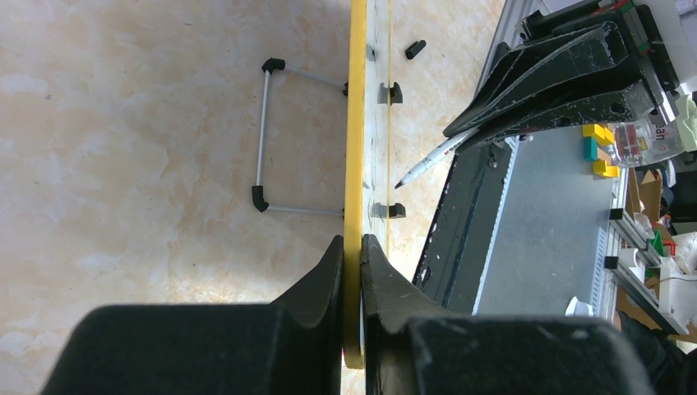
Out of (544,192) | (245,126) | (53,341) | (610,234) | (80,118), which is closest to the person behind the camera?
(53,341)

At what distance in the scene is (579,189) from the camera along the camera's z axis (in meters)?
0.75

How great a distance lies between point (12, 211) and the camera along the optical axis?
0.24 meters

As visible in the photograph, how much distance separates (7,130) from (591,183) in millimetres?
951

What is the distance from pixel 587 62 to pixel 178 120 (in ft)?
1.00

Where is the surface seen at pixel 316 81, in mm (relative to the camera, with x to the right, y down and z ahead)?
(-42, -129, 398)

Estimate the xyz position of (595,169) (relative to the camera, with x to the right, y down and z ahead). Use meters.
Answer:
(0.553, -0.065, 0.807)

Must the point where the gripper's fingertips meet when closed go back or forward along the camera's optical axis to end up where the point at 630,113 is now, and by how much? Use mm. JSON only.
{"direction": "forward", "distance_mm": 43}

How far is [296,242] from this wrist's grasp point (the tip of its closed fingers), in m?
0.22

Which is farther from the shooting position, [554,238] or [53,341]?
[554,238]

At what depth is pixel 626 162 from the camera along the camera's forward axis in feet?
2.70

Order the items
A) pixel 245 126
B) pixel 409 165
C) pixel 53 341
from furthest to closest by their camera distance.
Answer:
pixel 409 165, pixel 245 126, pixel 53 341

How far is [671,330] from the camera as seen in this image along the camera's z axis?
939 millimetres

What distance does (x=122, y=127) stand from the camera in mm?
285

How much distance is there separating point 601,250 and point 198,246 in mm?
838

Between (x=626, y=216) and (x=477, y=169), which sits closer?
(x=477, y=169)

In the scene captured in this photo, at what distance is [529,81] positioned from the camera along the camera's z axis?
223 mm

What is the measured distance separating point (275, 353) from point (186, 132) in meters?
0.32

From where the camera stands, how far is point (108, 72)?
284 mm

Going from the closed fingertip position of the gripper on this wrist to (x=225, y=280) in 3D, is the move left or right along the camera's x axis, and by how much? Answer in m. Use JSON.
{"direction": "left", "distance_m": 0.116}

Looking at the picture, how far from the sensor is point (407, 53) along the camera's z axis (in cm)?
48.6

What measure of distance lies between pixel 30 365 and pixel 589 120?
39.9 cm

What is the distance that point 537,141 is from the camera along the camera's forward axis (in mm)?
669

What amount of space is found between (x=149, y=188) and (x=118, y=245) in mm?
51

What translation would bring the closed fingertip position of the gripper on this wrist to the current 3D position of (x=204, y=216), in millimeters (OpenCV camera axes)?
(-133, -2, 165)

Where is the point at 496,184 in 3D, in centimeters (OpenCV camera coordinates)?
(23.1, -2.0, 57.4)

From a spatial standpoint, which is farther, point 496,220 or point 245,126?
point 496,220
